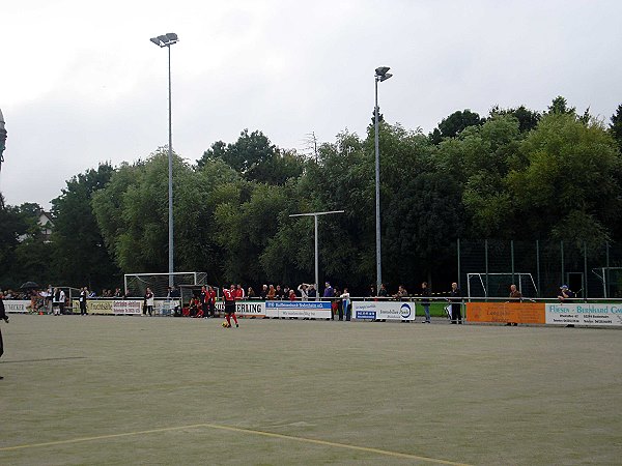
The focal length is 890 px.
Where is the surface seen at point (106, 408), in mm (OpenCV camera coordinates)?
(-2924, 2509, 12758)

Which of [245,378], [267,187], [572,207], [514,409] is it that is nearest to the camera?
[514,409]

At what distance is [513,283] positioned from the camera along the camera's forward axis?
1877 inches

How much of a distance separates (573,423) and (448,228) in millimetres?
50139

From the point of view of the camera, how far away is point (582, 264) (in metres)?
47.7

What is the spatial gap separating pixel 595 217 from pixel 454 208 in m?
9.24

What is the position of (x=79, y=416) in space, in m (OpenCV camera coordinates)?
(-3.10, 2.46, 11.95)

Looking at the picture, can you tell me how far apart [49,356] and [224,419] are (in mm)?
11867

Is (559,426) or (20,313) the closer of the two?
(559,426)

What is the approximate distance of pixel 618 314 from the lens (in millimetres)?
33750

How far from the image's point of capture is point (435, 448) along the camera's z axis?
30.3 ft

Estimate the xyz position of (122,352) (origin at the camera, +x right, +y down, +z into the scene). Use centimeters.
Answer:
(-492, 313, 2338)

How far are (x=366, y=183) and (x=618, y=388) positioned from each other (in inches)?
1996

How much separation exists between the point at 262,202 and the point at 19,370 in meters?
55.3

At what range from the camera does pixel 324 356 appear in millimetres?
21203

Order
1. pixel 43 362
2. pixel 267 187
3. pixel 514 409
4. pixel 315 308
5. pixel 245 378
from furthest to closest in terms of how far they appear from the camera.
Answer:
pixel 267 187 > pixel 315 308 > pixel 43 362 > pixel 245 378 > pixel 514 409

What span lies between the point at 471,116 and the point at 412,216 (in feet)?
69.1

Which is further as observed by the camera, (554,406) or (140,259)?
(140,259)

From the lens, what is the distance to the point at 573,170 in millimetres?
57312

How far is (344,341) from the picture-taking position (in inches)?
1069

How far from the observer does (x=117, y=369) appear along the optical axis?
1866cm

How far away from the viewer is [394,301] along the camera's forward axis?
42125mm

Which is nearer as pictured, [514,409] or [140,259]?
[514,409]
